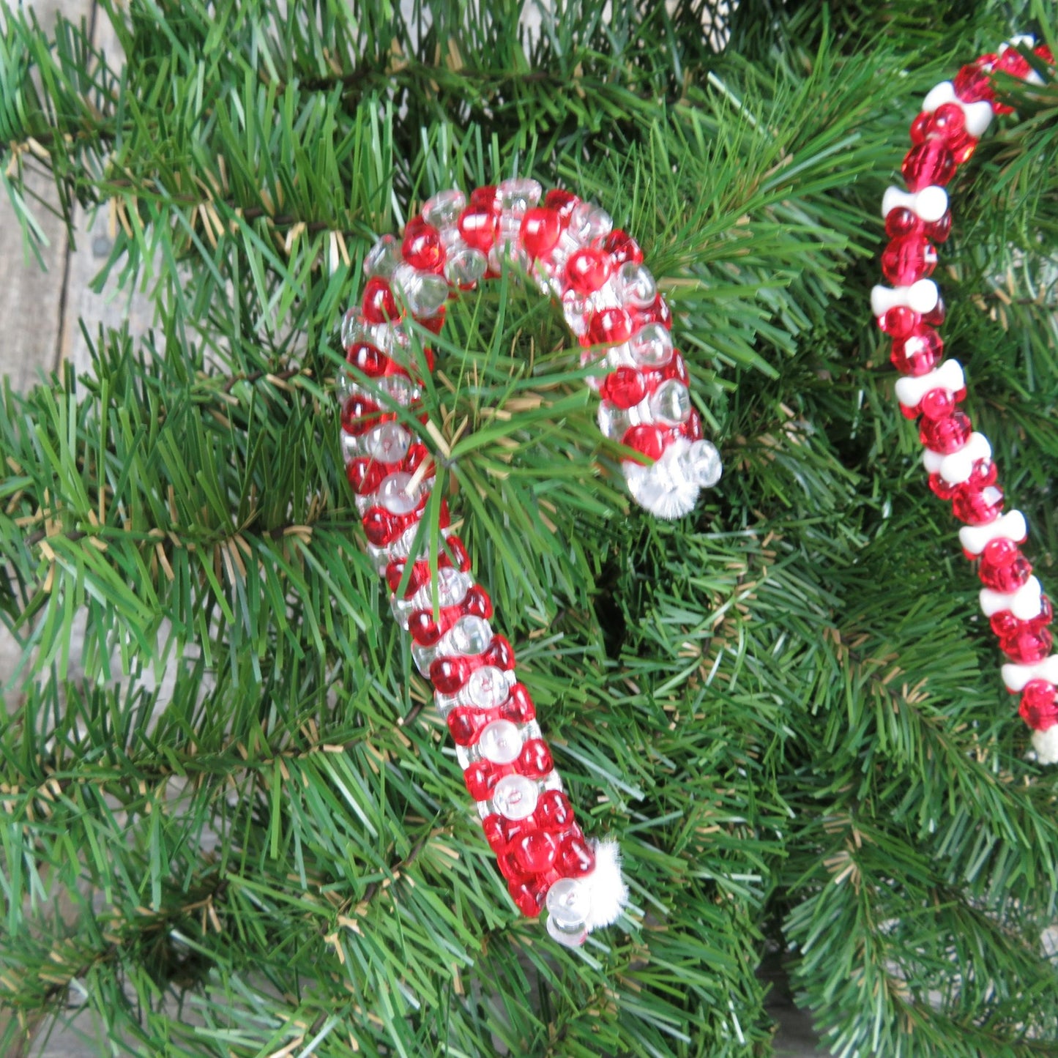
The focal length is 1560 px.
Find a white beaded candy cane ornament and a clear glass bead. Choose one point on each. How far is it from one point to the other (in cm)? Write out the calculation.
White beaded candy cane ornament: at (408, 479), depth ≈ 19.5 cm
Clear glass bead: at (568, 911), depth ≈ 20.2 cm
Difference in the image plane ≈ 5.9 cm
Depth difference = 20.2 - 19.5 = 0.7 cm
Total distance = sqrt(difference in the image plane^2 + depth difference^2) = sqrt(5.9^2 + 0.7^2) = 5.9 cm
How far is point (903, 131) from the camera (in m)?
0.244
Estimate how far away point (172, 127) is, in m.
0.208
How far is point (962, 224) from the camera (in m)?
0.248
